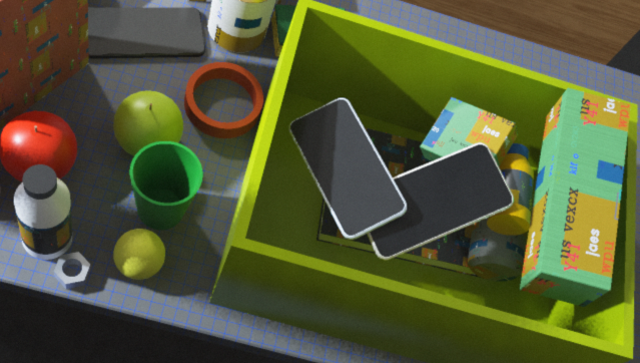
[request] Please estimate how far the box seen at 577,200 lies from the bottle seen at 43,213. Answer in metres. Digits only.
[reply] 0.524
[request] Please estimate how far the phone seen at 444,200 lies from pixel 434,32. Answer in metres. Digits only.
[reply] 0.354
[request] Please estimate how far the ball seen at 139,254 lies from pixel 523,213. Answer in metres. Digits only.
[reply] 0.403
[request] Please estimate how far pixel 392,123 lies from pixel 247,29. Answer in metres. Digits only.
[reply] 0.215
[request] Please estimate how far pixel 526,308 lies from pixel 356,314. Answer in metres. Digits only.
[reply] 0.252
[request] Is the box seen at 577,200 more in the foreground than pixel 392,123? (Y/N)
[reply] Y
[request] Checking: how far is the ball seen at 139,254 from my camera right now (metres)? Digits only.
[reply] 0.865
